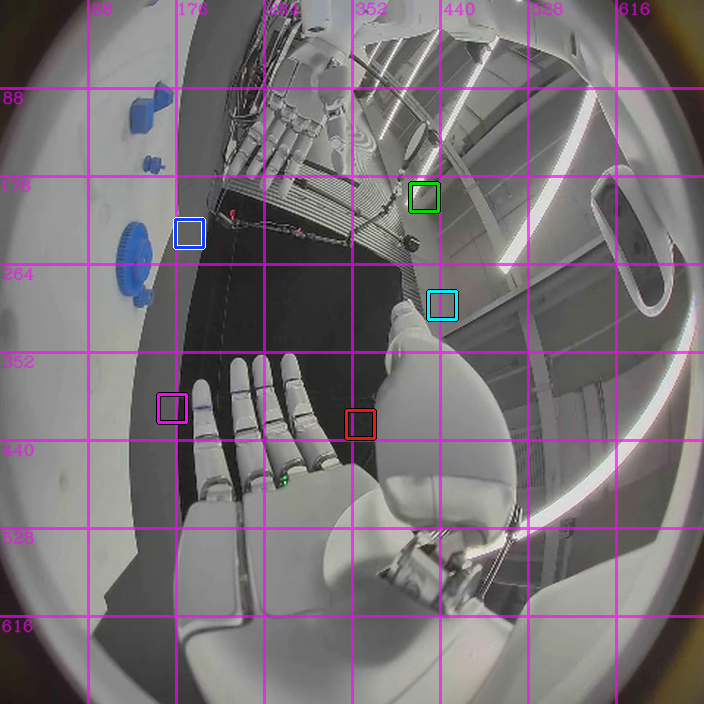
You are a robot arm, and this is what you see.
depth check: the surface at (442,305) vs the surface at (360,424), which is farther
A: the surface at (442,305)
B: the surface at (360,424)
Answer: A
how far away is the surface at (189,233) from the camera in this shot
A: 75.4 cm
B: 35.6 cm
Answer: B
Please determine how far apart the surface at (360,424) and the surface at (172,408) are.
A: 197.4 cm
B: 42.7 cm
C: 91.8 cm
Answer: C
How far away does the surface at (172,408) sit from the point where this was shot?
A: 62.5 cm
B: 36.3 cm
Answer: B
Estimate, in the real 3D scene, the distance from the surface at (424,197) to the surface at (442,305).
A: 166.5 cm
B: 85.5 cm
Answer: A
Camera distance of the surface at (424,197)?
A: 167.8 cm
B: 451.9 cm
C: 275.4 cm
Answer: C
